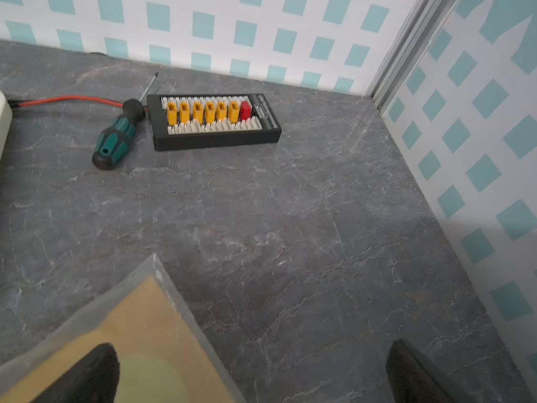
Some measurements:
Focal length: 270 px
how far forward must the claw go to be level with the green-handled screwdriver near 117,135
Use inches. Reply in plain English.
The along-axis distance from the fingertips to the green-handled screwdriver near 117,135 works out to 7.7 in.
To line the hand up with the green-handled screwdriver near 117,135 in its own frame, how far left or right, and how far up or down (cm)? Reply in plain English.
The in-plane displacement from the gripper axis to the green-handled screwdriver near 117,135 amounts to 12.4 cm left and 3.0 cm up.
